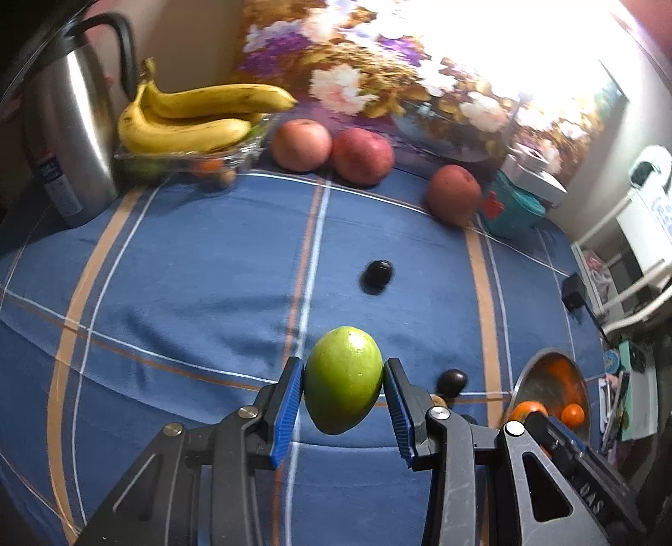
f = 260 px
Keeping the green fruit at (344, 366) where it is, which way must the blue cloth at (208, 283) be moved to reach it, right or left? right
width of the green fruit at (344, 366) less than 2.4 centimeters? Return a boolean. false
How does the blue cloth at (208, 283) compare with the green fruit at (344, 366) in distance from the camera? Answer closer or farther. farther
Which direction on screen, down or up, brings the green fruit at (344, 366) to the blue cloth at (208, 283)? up
